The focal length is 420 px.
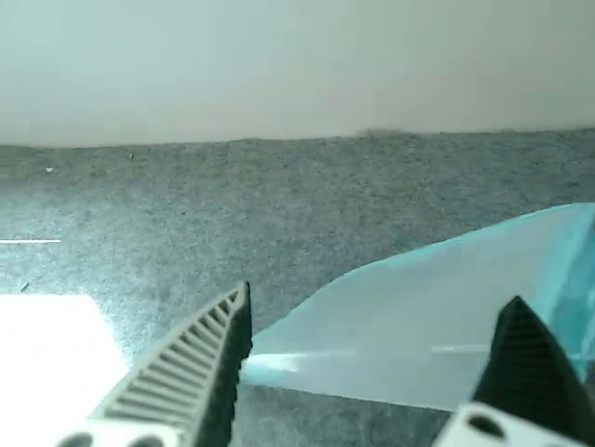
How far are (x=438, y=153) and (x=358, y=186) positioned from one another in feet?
0.313

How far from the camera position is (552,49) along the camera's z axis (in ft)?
1.374

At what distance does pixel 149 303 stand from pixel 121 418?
28.3 centimetres

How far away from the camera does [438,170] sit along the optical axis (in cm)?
41.6

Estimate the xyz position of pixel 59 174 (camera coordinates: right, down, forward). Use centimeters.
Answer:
(-26.5, -5.8, 47.0)

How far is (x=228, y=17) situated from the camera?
419 mm

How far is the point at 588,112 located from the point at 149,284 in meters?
0.484

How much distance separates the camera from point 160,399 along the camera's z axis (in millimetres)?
82

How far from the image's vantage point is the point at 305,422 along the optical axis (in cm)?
27.6

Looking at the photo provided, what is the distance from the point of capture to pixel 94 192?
17.61 inches

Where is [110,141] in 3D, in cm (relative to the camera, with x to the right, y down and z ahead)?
(-23.7, -10.9, 53.4)

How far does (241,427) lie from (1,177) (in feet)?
1.323

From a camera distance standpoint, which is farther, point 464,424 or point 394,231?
point 394,231

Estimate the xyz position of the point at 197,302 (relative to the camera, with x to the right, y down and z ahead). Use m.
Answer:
(-0.081, 0.061, 0.341)

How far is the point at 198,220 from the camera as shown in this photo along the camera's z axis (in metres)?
0.402

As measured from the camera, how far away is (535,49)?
16.56 inches

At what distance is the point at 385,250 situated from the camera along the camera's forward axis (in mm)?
360

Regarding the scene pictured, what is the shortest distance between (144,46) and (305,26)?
17.3cm

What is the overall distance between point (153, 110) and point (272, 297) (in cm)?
29.8

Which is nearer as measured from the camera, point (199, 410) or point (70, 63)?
point (199, 410)

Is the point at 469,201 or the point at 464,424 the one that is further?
the point at 469,201
